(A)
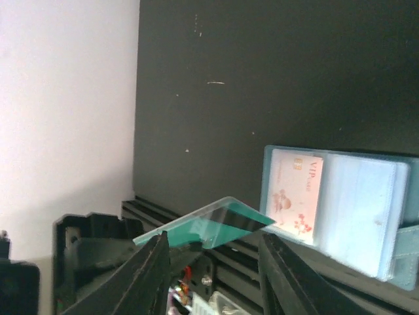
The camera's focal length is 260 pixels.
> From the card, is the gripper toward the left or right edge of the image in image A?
Left
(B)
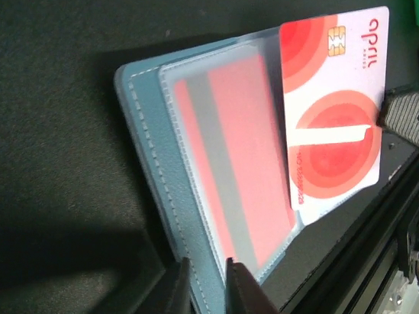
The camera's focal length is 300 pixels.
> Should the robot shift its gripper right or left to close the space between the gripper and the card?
Right
